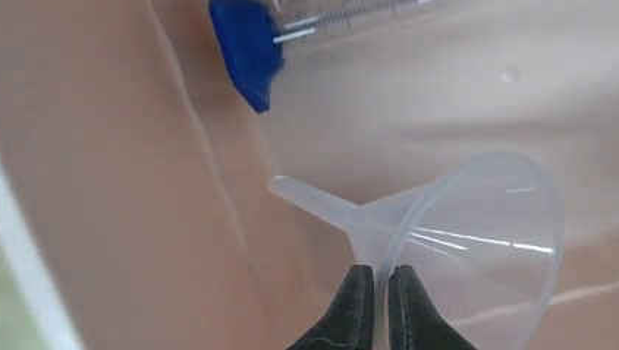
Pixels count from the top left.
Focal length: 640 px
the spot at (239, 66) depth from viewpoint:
10.0 inches
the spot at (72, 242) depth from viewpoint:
7.5 inches
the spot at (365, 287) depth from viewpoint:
4.8 inches
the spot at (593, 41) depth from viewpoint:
10.2 inches
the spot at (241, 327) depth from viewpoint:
10.2 inches
